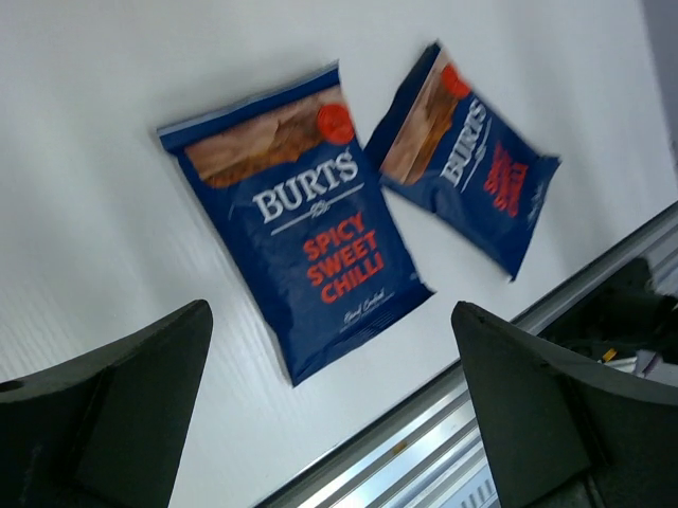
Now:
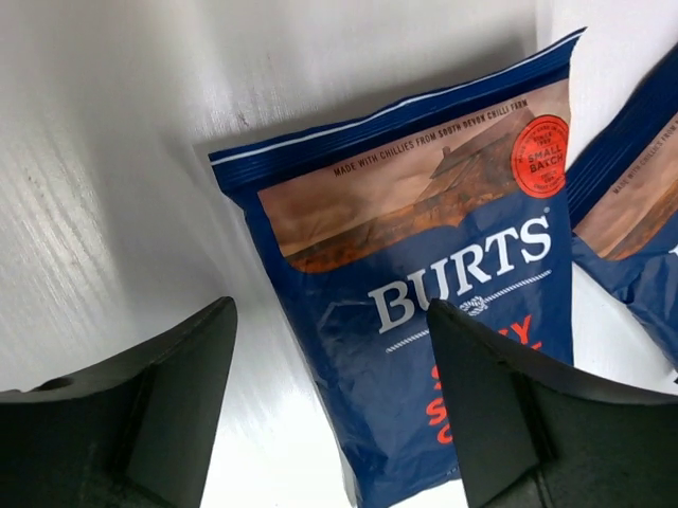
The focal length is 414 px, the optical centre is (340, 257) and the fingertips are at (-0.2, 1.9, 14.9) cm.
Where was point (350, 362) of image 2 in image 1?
[250, 240]
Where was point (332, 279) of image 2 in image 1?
[230, 191]
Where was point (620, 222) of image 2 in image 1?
[404, 161]
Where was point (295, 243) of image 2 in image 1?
[206, 173]
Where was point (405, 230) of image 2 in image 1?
[266, 163]
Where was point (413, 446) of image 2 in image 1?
[306, 301]
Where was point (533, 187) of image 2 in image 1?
[334, 139]
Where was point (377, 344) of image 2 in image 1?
[264, 230]
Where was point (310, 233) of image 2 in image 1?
[214, 167]
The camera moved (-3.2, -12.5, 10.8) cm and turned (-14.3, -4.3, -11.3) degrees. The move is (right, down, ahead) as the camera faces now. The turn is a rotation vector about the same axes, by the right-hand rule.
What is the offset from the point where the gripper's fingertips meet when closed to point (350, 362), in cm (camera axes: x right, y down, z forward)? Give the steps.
Same point in image 1: (250, 240)
Lens distortion: small
Without the rotation = (250, 240) rotated by (14.3, 4.3, 11.3) degrees = (294, 120)
Disparity in y = 120 - 362 = -242 px
Pixels from centre = 120 - 257 = -137 px
Depth = (focal length * move down - pixels from centre * move ahead) / disparity = (414 * (-12.5) - (-137) * 10.8) / (-242) = (-5175 - (-1479.6)) / (-242) = -3695.4 / (-242) = 15.3 cm
Right of the camera = (x - centre x) * depth / focal length = (350 - 340) * 15.3 / 414 = 0.4 cm
Down from the camera = (y - centre y) * depth / focal length = (362 - 257) * 15.3 / 414 = 3.9 cm
From the fingertips = (right, down, depth) - fingertips = (0.4, 3.9, 15.3) - (-0.2, 1.9, 14.9) = (0.6, 2.0, 0.4) cm
If I closed now, would that point be between the fingertips? maybe
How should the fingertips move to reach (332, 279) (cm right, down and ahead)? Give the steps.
Same point in image 1: (230, 191)
Lens distortion: small
Without the rotation = (230, 191) rotated by (14.3, 4.3, 11.3) degrees = (282, 62)
Disparity in y = 62 - 279 = -217 px
Pixels from centre = 62 - 257 = -195 px
Depth = (focal length * move down - pixels from centre * move ahead) / disparity = (414 * (-12.5) - (-195) * 10.8) / (-217) = (-5175 - (-2106)) / (-217) = -3069 / (-217) = 14.1 cm
Right of the camera = (x - centre x) * depth / focal length = (332 - 340) * 14.1 / 414 = -0.3 cm
Down from the camera = (y - centre y) * depth / focal length = (279 - 257) * 14.1 / 414 = 0.7 cm
From the fingertips = (right, down, depth) - fingertips = (-0.3, 0.7, 14.1) - (-0.2, 1.9, 14.9) = (-0.1, -1.2, -0.8) cm
If I closed now, would that point be between the fingertips? maybe
